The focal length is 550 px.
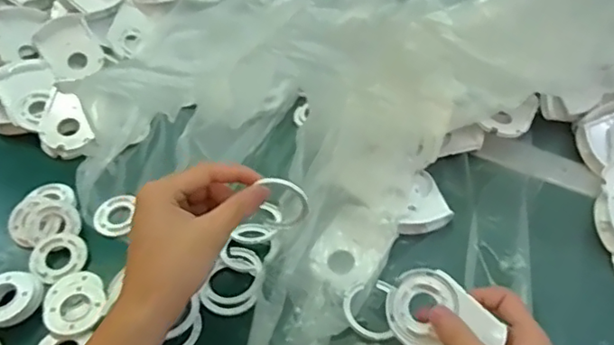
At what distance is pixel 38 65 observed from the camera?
0.635 m

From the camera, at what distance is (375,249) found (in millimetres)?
478

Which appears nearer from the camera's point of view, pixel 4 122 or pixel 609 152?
pixel 609 152

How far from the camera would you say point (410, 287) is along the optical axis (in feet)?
1.318

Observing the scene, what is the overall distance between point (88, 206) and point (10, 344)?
0.435 feet

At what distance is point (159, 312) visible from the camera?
378mm

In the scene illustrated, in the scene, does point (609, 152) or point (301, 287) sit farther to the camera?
point (609, 152)

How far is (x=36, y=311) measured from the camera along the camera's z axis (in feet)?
1.519

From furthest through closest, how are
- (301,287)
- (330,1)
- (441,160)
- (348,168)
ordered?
1. (330,1)
2. (441,160)
3. (348,168)
4. (301,287)

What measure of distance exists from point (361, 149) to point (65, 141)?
0.308 meters

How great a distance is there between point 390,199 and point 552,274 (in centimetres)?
15.7

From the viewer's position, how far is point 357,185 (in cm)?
50.8

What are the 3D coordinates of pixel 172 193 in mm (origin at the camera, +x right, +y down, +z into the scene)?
(-92, 14, 396)

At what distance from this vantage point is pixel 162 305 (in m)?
0.379

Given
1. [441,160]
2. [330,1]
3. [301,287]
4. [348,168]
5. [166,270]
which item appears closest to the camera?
[166,270]

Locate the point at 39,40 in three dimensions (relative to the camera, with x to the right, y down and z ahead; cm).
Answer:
(-30.1, -15.1, 64.6)

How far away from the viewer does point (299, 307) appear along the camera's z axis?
446mm

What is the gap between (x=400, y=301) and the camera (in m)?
0.402

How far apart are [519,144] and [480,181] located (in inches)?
3.31

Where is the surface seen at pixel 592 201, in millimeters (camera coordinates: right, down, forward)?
(273, 28, 508)

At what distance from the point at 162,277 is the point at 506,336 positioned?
0.234 m

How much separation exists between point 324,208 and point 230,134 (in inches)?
5.74

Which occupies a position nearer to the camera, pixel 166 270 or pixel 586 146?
pixel 166 270
